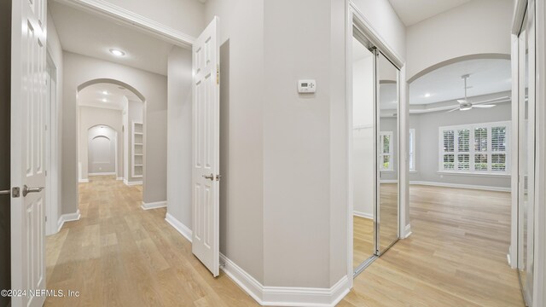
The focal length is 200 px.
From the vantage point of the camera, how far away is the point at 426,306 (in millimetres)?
1573

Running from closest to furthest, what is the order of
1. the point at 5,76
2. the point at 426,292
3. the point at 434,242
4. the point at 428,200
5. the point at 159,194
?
the point at 5,76, the point at 426,292, the point at 434,242, the point at 159,194, the point at 428,200

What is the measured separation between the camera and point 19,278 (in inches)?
43.4

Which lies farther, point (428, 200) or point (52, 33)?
point (428, 200)

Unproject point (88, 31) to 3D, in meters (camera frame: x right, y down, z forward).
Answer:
(-2.90, -1.92, 3.19)

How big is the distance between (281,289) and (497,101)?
8.02 m

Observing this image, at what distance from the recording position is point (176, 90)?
11.2ft

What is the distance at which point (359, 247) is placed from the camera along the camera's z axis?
2.59 m

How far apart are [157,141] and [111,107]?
22.9ft

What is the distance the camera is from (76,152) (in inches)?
146

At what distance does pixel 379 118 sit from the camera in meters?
2.40

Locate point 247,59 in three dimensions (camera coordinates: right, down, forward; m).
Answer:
(-0.22, -0.83, 1.78)

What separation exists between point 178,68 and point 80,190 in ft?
18.9

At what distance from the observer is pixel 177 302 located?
1.60 metres

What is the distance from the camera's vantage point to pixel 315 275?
5.16 feet

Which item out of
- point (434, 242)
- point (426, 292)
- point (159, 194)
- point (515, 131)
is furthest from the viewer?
point (159, 194)

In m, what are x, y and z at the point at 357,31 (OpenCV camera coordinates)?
(0.90, -1.29, 2.15)

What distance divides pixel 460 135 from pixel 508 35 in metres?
6.83

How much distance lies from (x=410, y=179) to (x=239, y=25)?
9.53 meters

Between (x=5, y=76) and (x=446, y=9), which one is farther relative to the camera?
(x=446, y=9)

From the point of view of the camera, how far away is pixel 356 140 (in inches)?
154

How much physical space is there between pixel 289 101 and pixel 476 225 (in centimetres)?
415

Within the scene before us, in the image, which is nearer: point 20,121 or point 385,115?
point 20,121
